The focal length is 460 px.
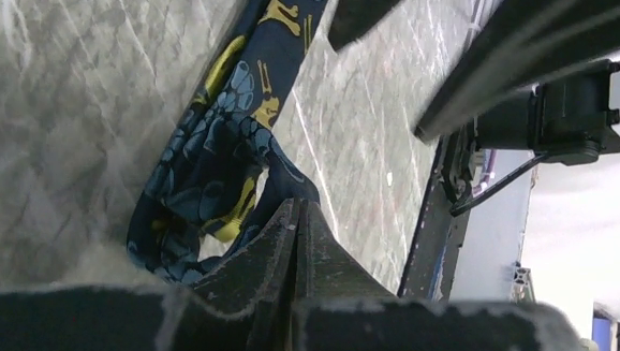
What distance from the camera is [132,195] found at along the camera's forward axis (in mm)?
160

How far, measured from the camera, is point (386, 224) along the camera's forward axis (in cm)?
34.2

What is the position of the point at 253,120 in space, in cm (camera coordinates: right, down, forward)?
(-2.1, -2.0, 17.3)

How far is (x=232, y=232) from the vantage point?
0.18m

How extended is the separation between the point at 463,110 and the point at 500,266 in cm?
64.7

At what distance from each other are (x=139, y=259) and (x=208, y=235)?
0.094 ft

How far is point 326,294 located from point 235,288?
15 mm

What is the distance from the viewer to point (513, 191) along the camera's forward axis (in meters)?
0.78

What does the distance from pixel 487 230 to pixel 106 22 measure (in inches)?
22.53

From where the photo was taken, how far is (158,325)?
0.03m

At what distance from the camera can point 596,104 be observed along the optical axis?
1.297ft

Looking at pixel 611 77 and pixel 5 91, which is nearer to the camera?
pixel 5 91

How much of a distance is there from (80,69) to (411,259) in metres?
0.31

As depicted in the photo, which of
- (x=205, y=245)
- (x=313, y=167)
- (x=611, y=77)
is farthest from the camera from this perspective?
(x=611, y=77)

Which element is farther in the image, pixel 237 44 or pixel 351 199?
pixel 351 199

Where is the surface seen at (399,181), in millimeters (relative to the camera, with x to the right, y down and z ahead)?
(69, 5, 356)

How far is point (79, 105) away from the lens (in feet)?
0.46

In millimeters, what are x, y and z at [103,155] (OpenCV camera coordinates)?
(-66, -7, 149)

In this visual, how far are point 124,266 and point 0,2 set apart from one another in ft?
0.29

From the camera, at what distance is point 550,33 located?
122mm

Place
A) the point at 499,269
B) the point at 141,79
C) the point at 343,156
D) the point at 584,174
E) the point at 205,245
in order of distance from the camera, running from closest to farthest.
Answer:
the point at 141,79
the point at 205,245
the point at 343,156
the point at 499,269
the point at 584,174

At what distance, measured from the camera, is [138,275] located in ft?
0.54

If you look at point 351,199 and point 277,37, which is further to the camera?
point 351,199
